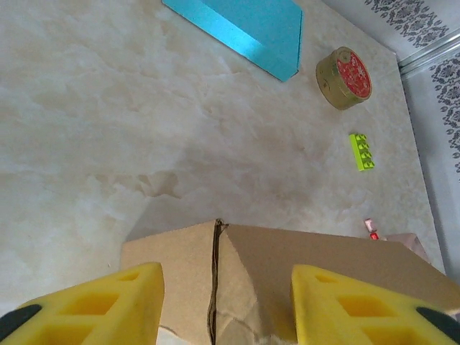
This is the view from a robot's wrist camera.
1. from the fingertips, is the box seen at 261,29 under 20 centimetres away
no
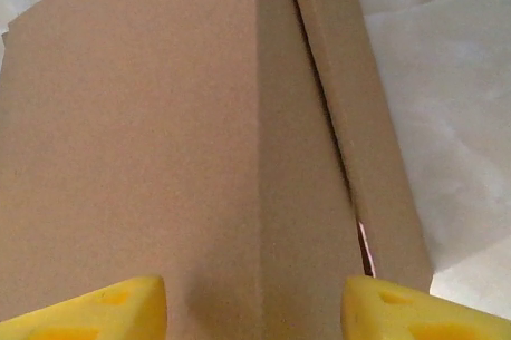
2. from the fingertips, is the brown cardboard box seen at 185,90 under 2 centimetres away
no
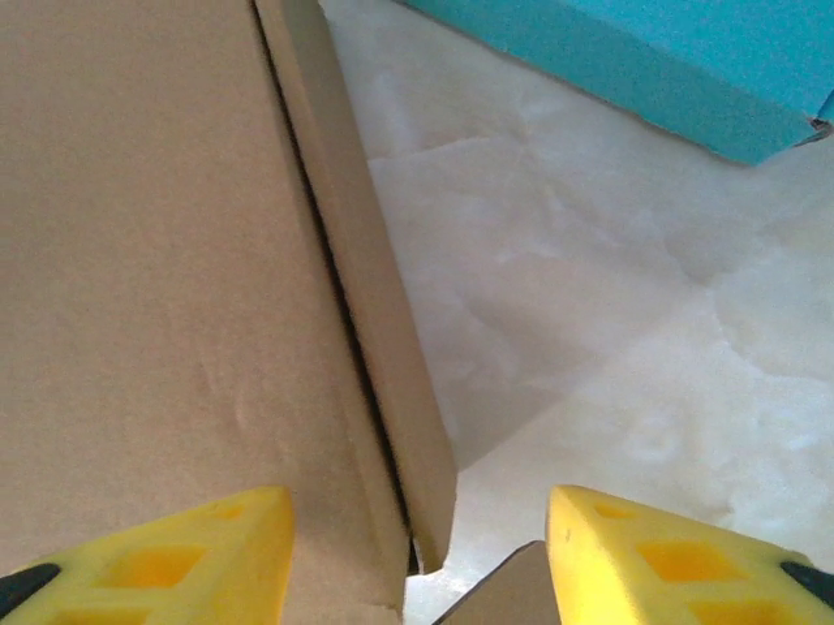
3. from the fingertips, is the teal box seen at 734,74 under 4.8 centimetres away
no
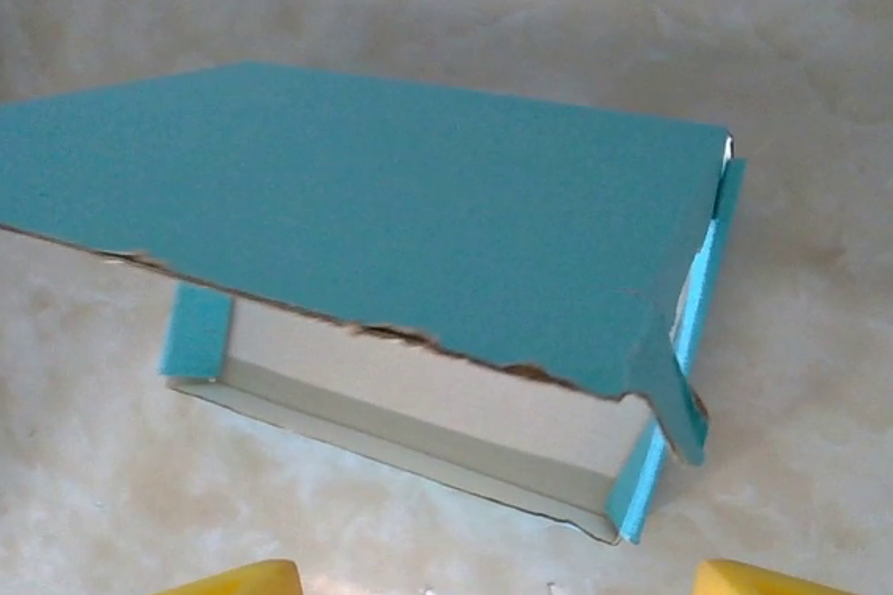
4. from the fingertips, is the paper box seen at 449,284 under 6 centimetres away
yes
